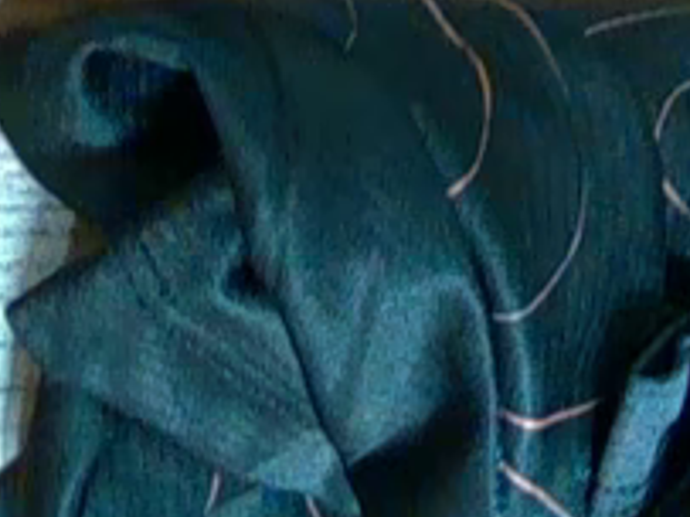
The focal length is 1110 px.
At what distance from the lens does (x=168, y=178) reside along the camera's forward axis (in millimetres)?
140

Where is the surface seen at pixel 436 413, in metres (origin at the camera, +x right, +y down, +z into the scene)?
(0.011, 0.018, 0.133)

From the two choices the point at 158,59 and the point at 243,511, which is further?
the point at 243,511

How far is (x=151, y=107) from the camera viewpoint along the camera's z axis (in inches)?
5.26

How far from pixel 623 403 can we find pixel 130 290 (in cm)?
6.0

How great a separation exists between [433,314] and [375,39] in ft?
0.114

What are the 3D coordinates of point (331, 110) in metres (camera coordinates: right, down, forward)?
(-0.002, -0.016, 0.124)

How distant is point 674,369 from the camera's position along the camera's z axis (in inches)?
5.34

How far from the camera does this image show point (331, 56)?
0.424 feet

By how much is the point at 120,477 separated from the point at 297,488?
0.024 metres

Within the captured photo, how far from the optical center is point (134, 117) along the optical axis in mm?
134

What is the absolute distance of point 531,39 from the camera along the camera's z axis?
0.142 meters

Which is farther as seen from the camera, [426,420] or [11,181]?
[11,181]

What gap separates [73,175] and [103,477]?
0.041m

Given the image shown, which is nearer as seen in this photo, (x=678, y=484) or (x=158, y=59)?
(x=158, y=59)

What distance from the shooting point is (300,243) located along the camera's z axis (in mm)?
121

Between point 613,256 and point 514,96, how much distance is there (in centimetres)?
2.3

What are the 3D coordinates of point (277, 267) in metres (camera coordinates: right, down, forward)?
(-0.008, 0.001, 0.121)

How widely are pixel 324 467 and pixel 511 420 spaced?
0.028 meters

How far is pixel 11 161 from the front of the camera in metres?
0.154

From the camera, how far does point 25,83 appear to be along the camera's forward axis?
0.137 metres
